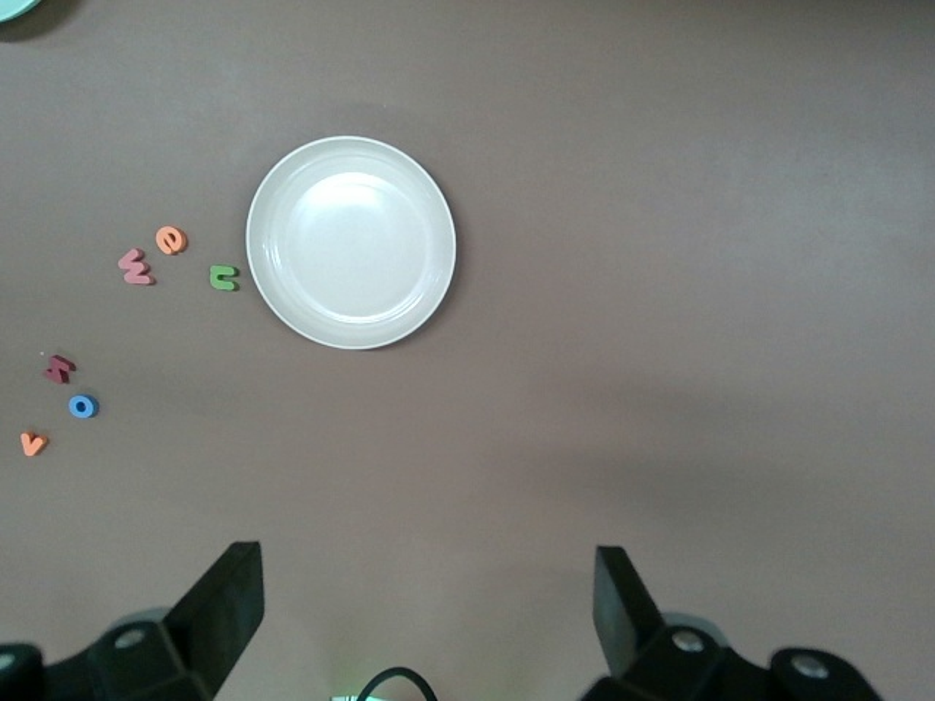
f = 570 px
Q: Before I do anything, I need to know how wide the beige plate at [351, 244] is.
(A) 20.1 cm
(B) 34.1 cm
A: (A)
